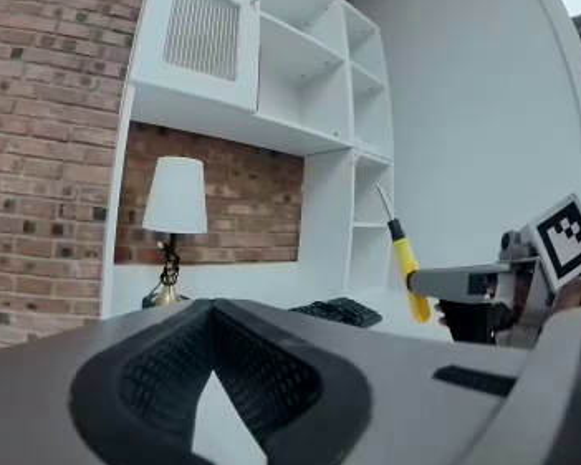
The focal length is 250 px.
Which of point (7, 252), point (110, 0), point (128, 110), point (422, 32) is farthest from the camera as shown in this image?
point (422, 32)

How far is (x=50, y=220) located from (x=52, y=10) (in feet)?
2.300

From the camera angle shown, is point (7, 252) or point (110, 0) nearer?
point (7, 252)

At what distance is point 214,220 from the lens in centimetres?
84.8

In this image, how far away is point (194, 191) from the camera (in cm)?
52.6

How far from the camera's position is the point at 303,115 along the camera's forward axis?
0.950 metres

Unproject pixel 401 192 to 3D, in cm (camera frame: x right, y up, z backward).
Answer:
(58.7, 19.0, -133.6)

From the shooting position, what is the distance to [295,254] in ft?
3.710

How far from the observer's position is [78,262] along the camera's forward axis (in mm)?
565

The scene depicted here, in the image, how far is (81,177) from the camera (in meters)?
0.535

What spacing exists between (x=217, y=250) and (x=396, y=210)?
96.8cm

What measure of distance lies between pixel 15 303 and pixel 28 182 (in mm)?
372

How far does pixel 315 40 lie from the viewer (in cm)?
68.6

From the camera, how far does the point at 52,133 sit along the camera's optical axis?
0.450 meters

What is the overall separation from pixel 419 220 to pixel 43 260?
1546 millimetres

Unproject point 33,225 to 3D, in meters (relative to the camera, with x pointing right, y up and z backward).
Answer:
(-0.692, -0.019, -0.461)

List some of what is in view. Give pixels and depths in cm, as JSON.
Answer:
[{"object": "screwdriver", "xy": [409, 268], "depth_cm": 28.5}]

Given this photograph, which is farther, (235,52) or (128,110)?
(235,52)
